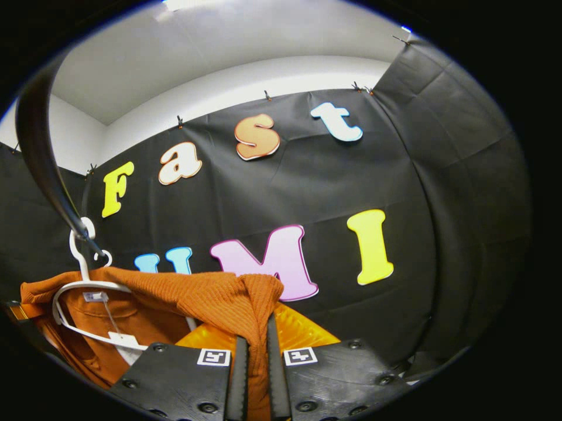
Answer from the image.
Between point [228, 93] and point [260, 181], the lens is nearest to point [260, 181].
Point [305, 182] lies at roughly 27.1 inches from the camera.
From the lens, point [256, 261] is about 23.9 inches away.
